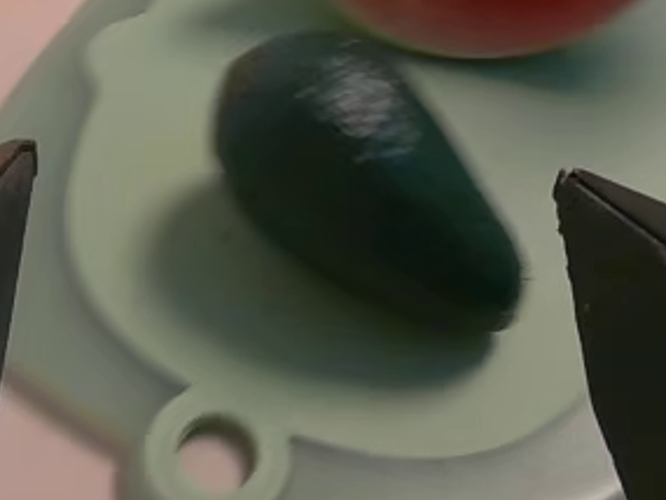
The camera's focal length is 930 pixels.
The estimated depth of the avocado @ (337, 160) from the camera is 195 millimetres.
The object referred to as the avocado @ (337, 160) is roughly 76 millimetres long.
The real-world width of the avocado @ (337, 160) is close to 43 millimetres.
